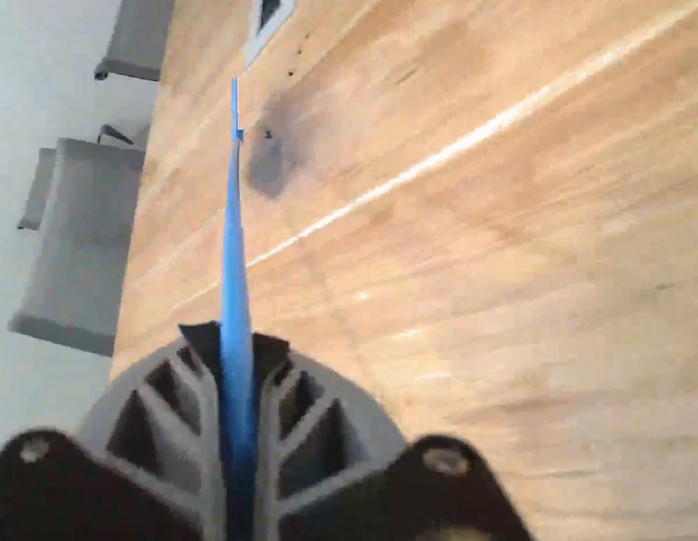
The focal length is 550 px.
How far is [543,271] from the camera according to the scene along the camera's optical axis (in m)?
0.250

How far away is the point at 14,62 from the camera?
1946 mm

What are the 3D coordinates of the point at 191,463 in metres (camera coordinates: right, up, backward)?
(-0.023, -0.030, -0.083)

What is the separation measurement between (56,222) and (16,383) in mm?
1547

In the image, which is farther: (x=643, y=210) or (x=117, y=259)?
(x=117, y=259)

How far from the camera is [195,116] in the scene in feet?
2.581

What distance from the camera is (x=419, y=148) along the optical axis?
333 millimetres

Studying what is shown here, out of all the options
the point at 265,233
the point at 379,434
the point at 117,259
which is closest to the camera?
the point at 379,434

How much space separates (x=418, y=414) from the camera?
0.293 meters

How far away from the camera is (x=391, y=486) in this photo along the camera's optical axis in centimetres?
8.0

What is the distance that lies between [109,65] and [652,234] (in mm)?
1221

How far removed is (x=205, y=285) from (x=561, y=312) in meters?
0.419

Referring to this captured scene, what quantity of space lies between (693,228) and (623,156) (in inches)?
1.70

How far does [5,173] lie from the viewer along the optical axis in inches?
94.34

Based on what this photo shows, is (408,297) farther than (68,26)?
No

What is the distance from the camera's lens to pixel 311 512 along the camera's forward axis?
7.4 cm

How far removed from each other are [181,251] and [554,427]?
1.798 ft

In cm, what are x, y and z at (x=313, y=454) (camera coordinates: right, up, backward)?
(-0.5, -3.1, -9.3)

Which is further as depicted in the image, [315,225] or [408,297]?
[315,225]

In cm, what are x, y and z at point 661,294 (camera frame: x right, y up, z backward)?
(11.3, -1.0, -20.6)

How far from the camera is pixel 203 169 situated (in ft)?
2.246

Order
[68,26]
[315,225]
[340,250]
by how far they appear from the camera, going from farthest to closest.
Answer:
[68,26], [315,225], [340,250]

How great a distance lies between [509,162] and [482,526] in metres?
0.228
